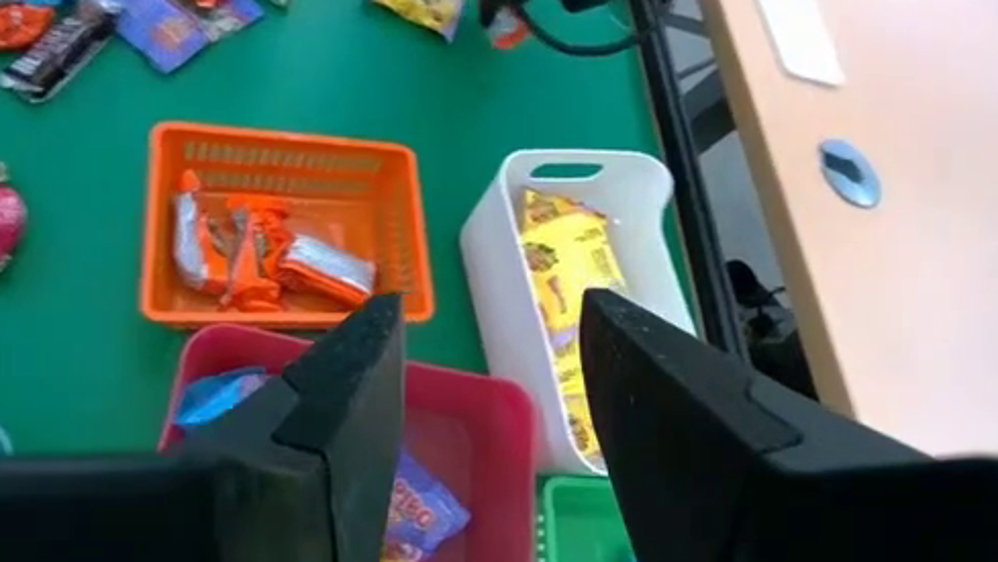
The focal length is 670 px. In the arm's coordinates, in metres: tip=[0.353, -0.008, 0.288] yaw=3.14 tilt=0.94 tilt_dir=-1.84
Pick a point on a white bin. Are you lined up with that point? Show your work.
White bin: at (625, 191)
Where the gripper would land, going straight down: (257, 517)
Error right in the image ~ 0.220 m
Error up in the image ~ 0.214 m
Image right, in the arm's axes = (cos(yaw), sin(yaw)) = (cos(3.14), sin(3.14)) = (-1.000, 0.002)
Image up, in the arm's axes = (-sin(yaw), cos(yaw)) = (-0.002, -1.000)
Move = error right * image right + error up * image up = 0.220 * (-1.000, 0.002) + 0.214 * (-0.002, -1.000) = (-0.220, -0.214) m
Goal = tip + move = (0.353, -0.008) + (-0.220, -0.214) = (0.133, -0.222) m
Distance to move = sqrt((-0.220)**2 + (-0.214)**2) = 0.307 m
Lined up (within 0.02 m)? 0.307 >= 0.02, so no
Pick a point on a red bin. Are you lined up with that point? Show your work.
Red bin: at (472, 426)
Where the gripper would land, going straight down: (257, 517)
Error right in the image ~ 0.120 m
Error up in the image ~ 0.055 m
Image right, in the arm's axes = (cos(yaw), sin(yaw)) = (cos(3.14), sin(3.14)) = (-1.000, 0.002)
Image up, in the arm's axes = (-sin(yaw), cos(yaw)) = (-0.002, -1.000)
Move = error right * image right + error up * image up = 0.120 * (-1.000, 0.002) + 0.055 * (-0.002, -1.000) = (-0.120, -0.055) m
Goal = tip + move = (0.353, -0.008) + (-0.120, -0.055) = (0.233, -0.063) m
Distance to move = sqrt((-0.120)**2 + (-0.055)**2) = 0.132 m
Lined up (within 0.02 m)? 0.132 >= 0.02, so no
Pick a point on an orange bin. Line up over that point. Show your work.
Orange bin: at (343, 180)
Where the gripper would land, going straight down: (257, 517)
Error right in the image ~ 0.026 m
Error up in the image ~ 0.195 m
Image right, in the arm's axes = (cos(yaw), sin(yaw)) = (cos(3.14), sin(3.14)) = (-1.000, 0.002)
Image up, in the arm's axes = (-sin(yaw), cos(yaw)) = (-0.002, -1.000)
Move = error right * image right + error up * image up = 0.026 * (-1.000, 0.002) + 0.195 * (-0.002, -1.000) = (-0.026, -0.195) m
Goal = tip + move = (0.353, -0.008) + (-0.026, -0.195) = (0.327, -0.203) m
Distance to move = sqrt((-0.026)**2 + (-0.195)**2) = 0.197 m
Lined up before moving (within 0.02 m)? 0.197 >= 0.02, so no
